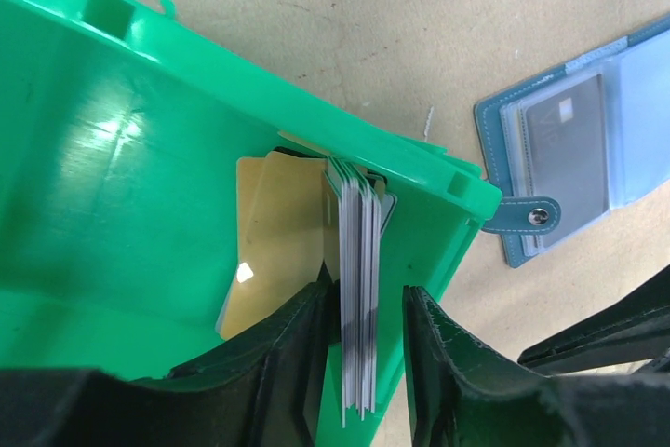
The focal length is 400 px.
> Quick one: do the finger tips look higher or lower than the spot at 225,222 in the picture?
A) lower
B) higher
A)
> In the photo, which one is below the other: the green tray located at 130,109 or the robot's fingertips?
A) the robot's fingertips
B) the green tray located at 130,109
A)
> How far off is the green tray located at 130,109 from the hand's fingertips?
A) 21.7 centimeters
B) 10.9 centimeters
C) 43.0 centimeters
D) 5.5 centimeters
B)
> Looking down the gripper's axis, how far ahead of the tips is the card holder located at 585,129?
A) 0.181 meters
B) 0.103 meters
B)
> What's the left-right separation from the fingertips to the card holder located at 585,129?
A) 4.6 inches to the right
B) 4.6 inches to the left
A)
